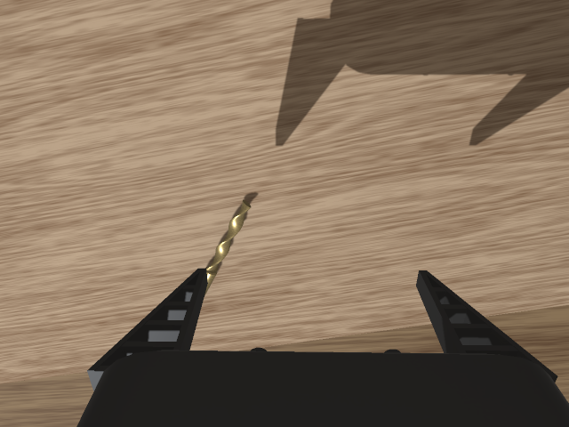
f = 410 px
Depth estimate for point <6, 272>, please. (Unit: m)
0.221 meters

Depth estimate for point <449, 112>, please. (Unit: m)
0.181 meters

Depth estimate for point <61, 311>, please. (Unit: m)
0.233 meters

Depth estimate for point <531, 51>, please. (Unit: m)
0.169 meters

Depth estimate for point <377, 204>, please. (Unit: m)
0.202 meters

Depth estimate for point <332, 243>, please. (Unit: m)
0.212 meters

